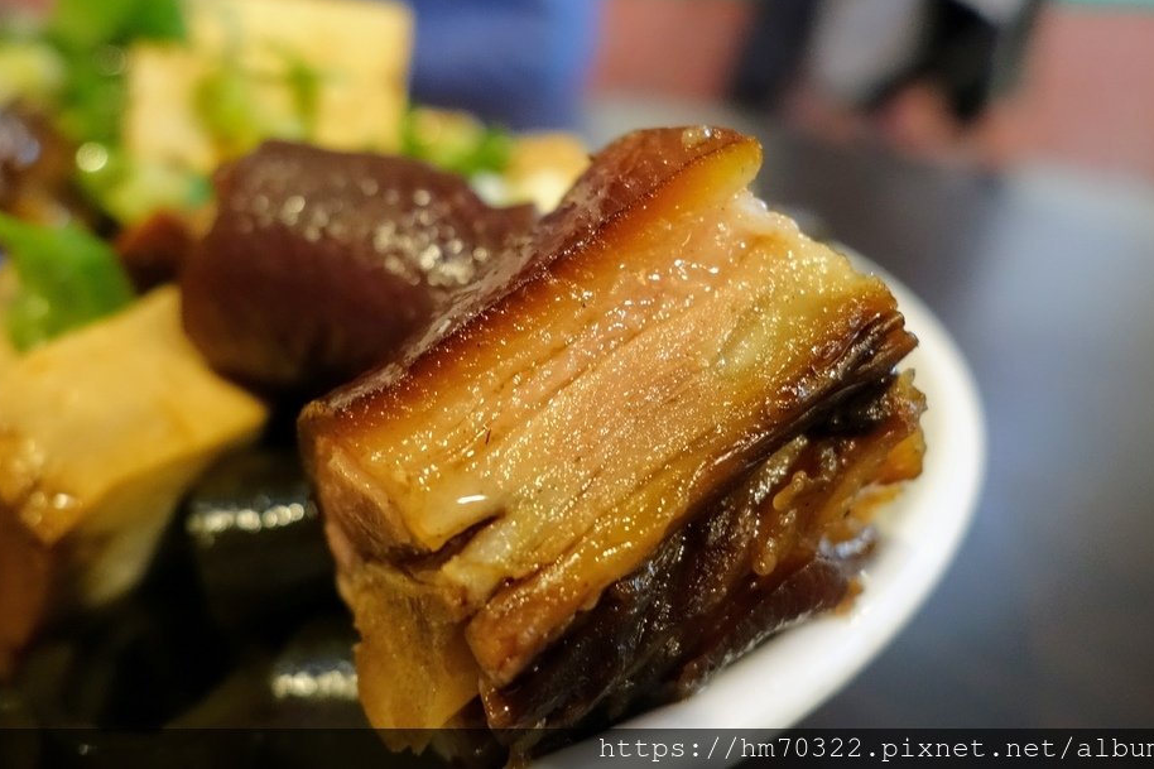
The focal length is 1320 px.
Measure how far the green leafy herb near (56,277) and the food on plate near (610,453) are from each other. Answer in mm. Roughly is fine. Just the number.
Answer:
79
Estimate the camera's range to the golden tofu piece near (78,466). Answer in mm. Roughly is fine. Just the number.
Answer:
116
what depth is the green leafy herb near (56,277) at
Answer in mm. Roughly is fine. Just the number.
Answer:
143
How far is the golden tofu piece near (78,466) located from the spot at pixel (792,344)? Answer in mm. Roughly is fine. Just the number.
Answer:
64
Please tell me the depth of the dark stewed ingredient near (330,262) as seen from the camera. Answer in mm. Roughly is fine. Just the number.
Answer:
119
